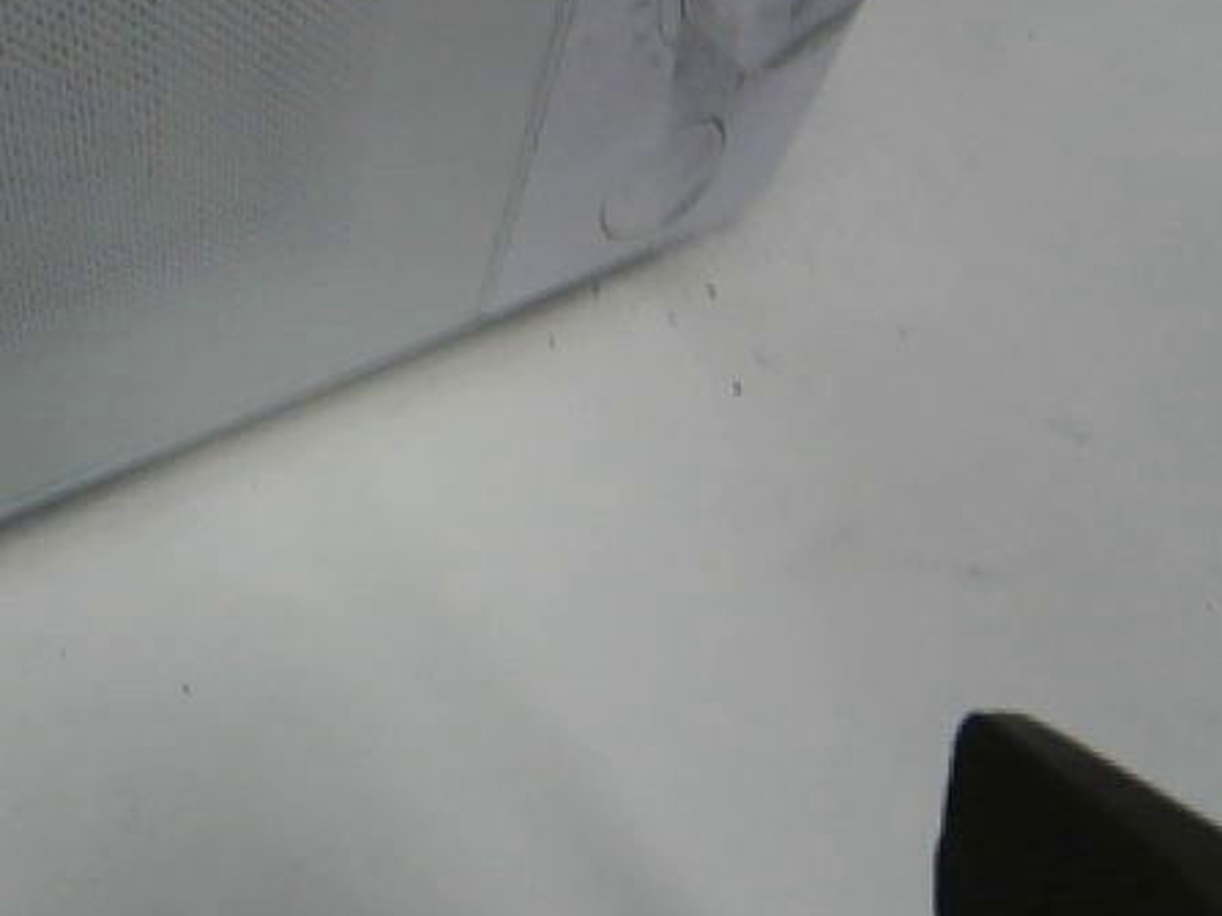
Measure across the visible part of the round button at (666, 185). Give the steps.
Actual size ≈ 3.5 cm
Edges: (614, 238), (722, 130)
Size in pixels = √((722 − 614)² + (238 − 130)²) = 153 px
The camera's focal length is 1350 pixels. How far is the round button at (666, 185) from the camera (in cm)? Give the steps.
Distance = focal length × actual size ÷ size in pixels = 1350 × 3.5 ÷ 153 = 30.9 cm
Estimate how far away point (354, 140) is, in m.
0.245
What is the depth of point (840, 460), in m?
0.335
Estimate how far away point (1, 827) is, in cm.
25.6
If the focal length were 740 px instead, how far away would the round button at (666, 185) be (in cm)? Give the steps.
Distance = focal length × actual size ÷ size in pixels = 740 × 3.5 ÷ 153 = 16.9 cm
